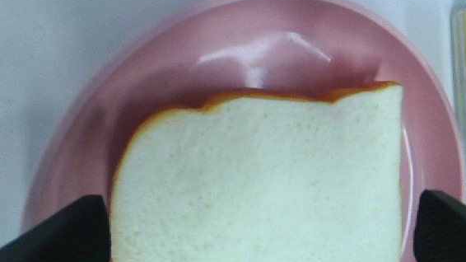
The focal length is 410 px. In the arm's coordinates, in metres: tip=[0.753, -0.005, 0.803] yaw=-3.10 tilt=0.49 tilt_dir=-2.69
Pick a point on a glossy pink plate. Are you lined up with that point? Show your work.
Glossy pink plate: pixel (295, 41)
Spot straight below the gripper: (213, 179)
Error right in the image ~ 0.047 m
Error up in the image ~ 0.053 m
Image right, in the arm's axes = (cos(yaw), sin(yaw)) = (cos(-3.10), sin(-3.10)) = (-0.999, -0.042)
Image up, in the arm's axes = (-sin(yaw), cos(yaw)) = (0.042, -0.999)
Move = error right * image right + error up * image up = 0.047 * (-0.999, -0.042) + 0.053 * (0.042, -0.999) = (-0.045, -0.055) m
Goal = tip + move = (0.753, -0.005) + (-0.045, -0.055) = (0.708, -0.060) m
Distance to move = sqrt((-0.045)**2 + (-0.055)**2) = 0.071 m
Lined up (within 0.02 m)? 0.071 >= 0.02, so no
